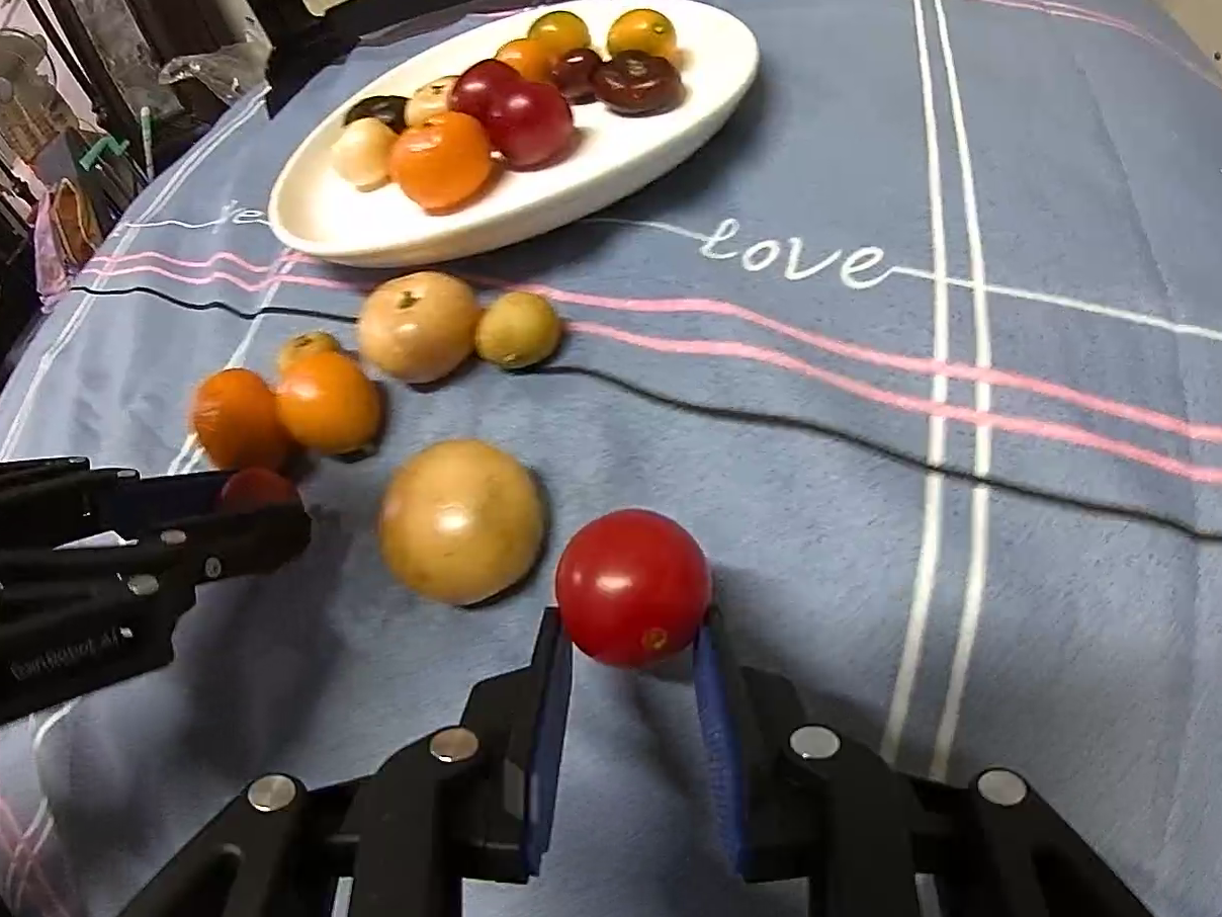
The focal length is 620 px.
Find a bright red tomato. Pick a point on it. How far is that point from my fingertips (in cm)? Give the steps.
Where the fingertips would meet: at (641, 640), depth ≈ 12.9 cm
Bright red tomato: at (632, 588), depth ≈ 10.7 cm
Forward = object depth - fingertip depth = 10.7 - 12.9 = -2.2 cm
Right of the fingertips ≈ -0.2 cm
Down from the fingertips ≈ -1.6 cm
Straight-line distance = √(forward² + right² + down²) = √((-2.2)² + (-0.2)² + (-1.6)²) = 2.7 cm
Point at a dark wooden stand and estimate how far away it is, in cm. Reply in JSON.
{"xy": [312, 31], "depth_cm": 43.8}
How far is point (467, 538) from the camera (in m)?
0.151
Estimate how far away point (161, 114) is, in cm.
114.8
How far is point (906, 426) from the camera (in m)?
0.159
